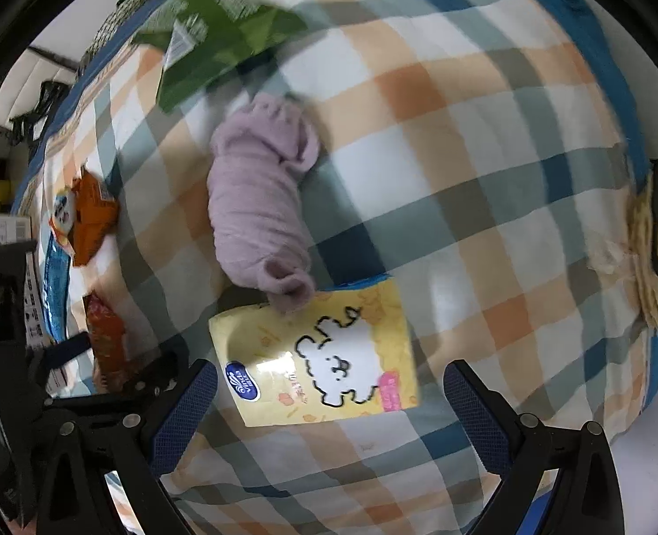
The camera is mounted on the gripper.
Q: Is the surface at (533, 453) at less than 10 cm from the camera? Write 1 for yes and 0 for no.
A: 1
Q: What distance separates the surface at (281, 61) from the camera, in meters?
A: 0.124 m.
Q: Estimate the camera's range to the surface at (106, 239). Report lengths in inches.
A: 6.4 in.
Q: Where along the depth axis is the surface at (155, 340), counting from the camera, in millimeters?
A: 162 mm.
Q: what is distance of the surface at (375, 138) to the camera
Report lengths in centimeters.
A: 13.4 cm.
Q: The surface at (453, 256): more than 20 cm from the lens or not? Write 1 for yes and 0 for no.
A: 0
